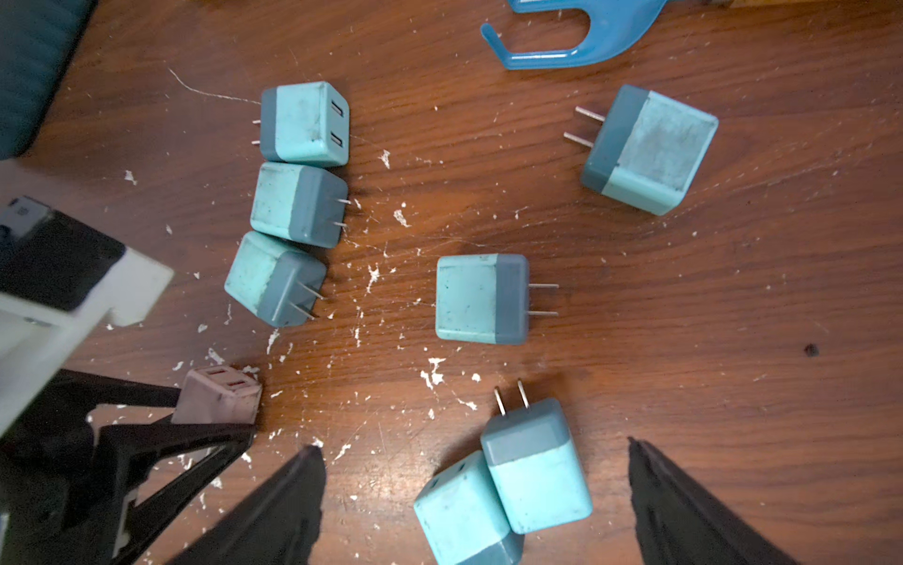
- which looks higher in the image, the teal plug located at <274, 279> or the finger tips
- the teal plug located at <274, 279>
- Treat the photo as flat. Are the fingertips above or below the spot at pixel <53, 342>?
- below
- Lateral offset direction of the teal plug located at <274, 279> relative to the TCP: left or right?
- left
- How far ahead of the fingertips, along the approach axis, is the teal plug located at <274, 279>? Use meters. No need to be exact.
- 0.10 meters
